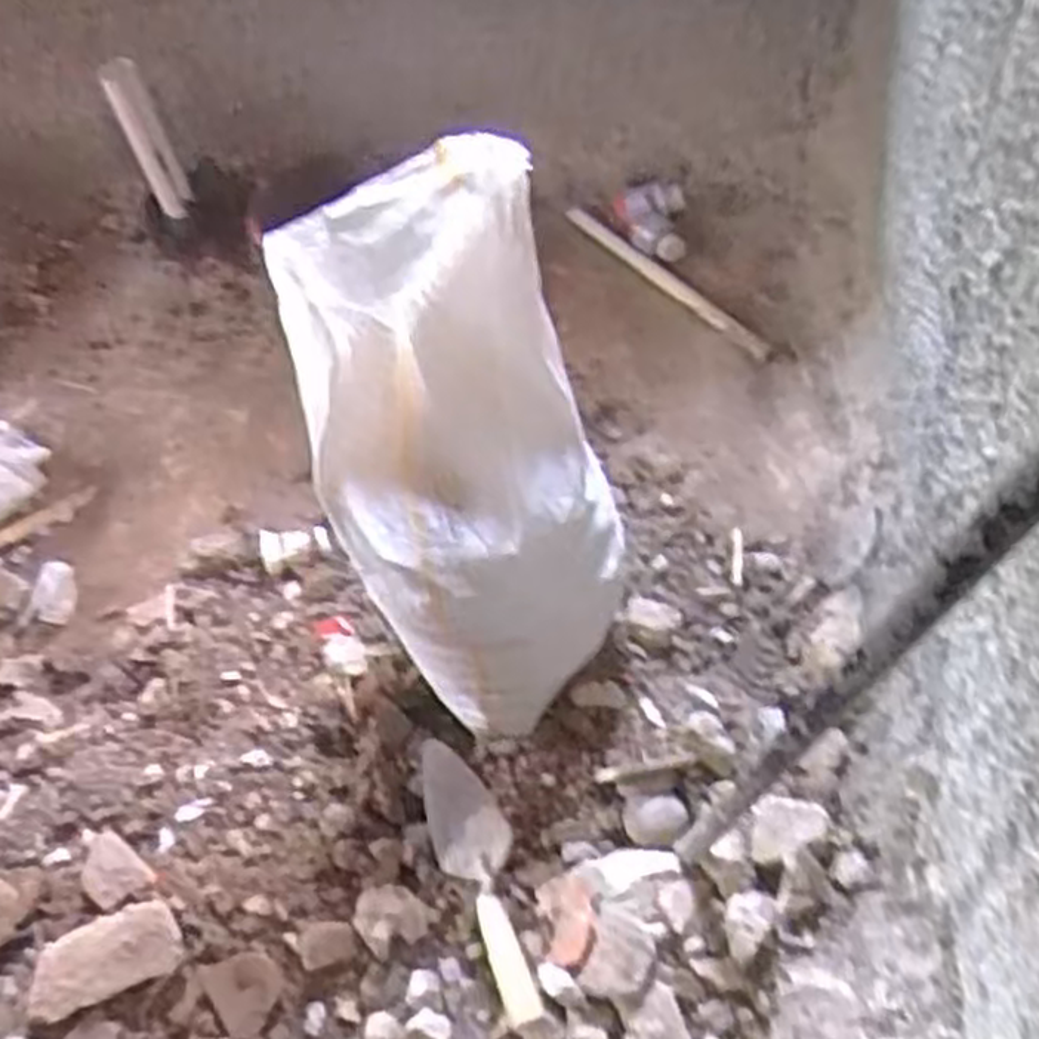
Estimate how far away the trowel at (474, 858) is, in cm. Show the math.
Endpoints: (436, 738), (519, 1029)
Real size: about 32.2 cm
Apparent size = sqrt((519 - 436)^2 + (1029 - 738)^2) = 303 px
Focal length: about 1050 px
Distance from the camera = focal length * real size / apparent size = 1050 * 32.2 / 303 = 111.6 cm
